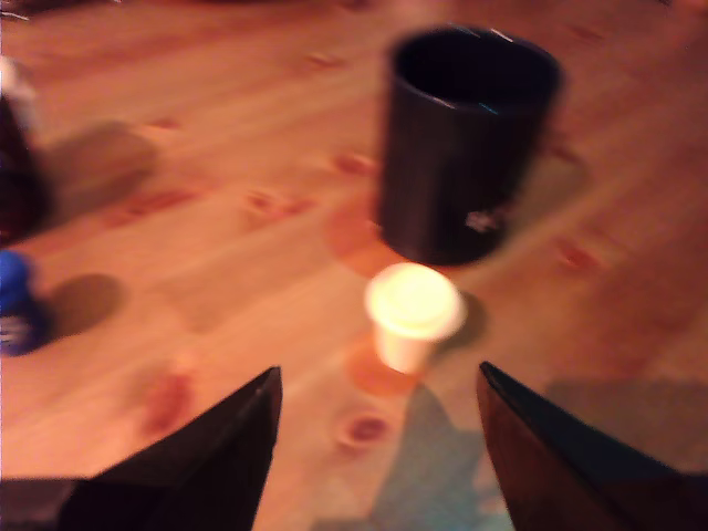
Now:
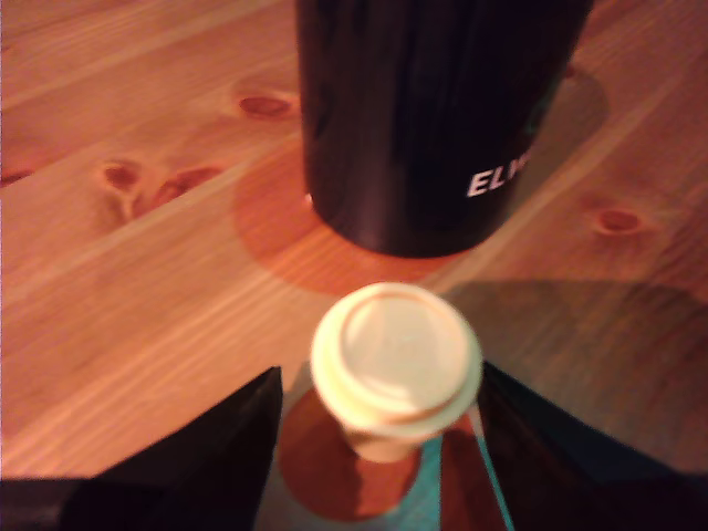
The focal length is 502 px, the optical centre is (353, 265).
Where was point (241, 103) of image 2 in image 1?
[335, 162]
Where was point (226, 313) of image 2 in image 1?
[316, 285]
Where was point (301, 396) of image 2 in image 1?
[356, 334]
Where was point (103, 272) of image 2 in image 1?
[246, 255]
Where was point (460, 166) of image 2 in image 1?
[463, 209]
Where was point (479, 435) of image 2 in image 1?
[460, 366]
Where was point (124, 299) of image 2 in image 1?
[258, 271]
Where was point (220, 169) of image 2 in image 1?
[319, 202]
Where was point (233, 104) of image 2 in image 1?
[330, 162]
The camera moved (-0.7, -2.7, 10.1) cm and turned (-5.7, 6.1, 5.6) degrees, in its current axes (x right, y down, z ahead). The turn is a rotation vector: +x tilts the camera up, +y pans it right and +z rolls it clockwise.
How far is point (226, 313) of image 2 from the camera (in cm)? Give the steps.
Match in image 1: (316, 285)
Lens distortion: small
Without the rotation = (316, 285) rotated by (5.7, -6.1, -5.6) degrees = (261, 241)
Shift in y = 241 - 313 = -72 px
Pixels from centre = 241 - 265 = -24 px
Depth = (focal length * move down - pixels from centre * move ahead) / shift = (502 * (-2.7) - (-24) * 10.1) / (-72) = (-1355.4 - (-242.4)) / (-72) = -1113 / (-72) = 15.5 cm
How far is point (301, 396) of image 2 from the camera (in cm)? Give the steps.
Match in image 1: (356, 334)
Lens distortion: small
Without the rotation = (356, 334) rotated by (5.7, -6.1, -5.6) degrees = (307, 286)
Shift in y = 286 - 396 = -110 px
Pixels from centre = 286 - 265 = 21 px
Depth = (focal length * move down - pixels from centre * move ahead) / shift = (502 * (-2.7) - 21 * 10.1) / (-110) = (-1355.4 - 212.1) / (-110) = -1567.5 / (-110) = 14.2 cm
